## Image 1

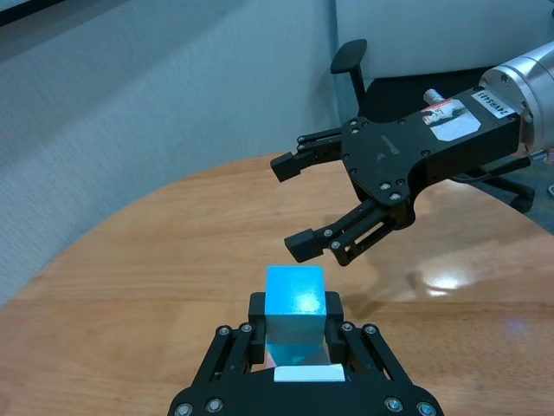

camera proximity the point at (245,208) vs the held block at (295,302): The held block at (295,302).
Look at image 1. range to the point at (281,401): 10 cm.
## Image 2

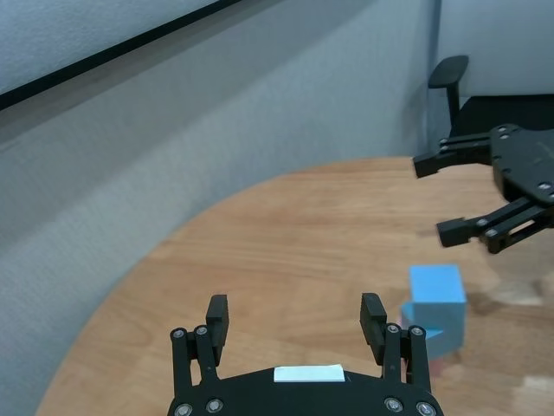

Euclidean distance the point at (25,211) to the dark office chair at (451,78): 110 cm.
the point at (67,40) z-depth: 35 cm.
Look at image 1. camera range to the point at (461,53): 109 cm.
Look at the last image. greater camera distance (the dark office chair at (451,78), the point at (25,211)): The dark office chair at (451,78).
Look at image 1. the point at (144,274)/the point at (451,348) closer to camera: The point at (451,348).
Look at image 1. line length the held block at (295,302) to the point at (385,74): 123 cm.
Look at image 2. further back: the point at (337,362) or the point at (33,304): The point at (33,304).
